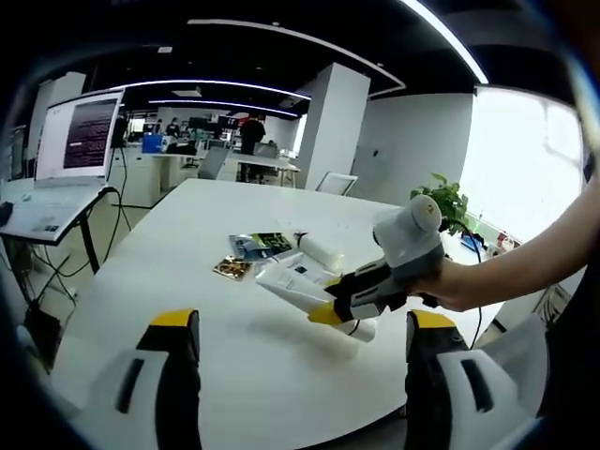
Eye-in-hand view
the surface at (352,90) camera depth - 2555 millimetres
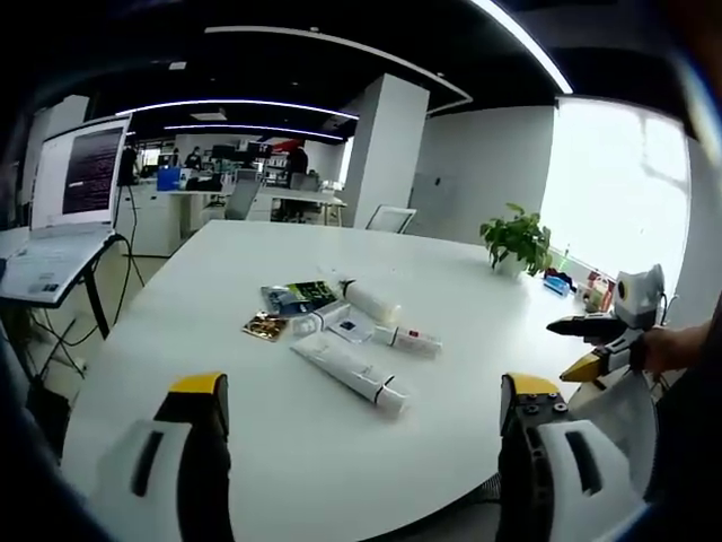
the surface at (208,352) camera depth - 276 millimetres
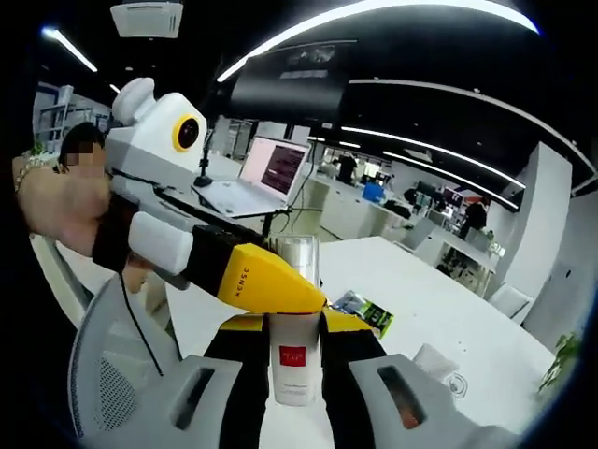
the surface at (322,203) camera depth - 4234 millimetres
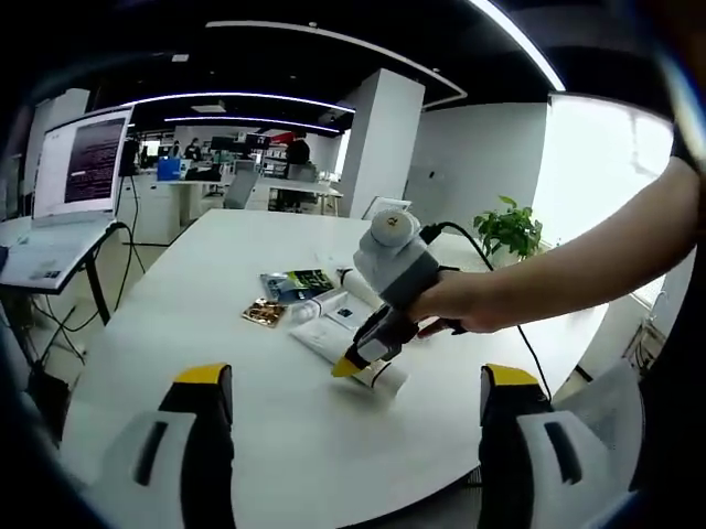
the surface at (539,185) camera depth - 1875 millimetres
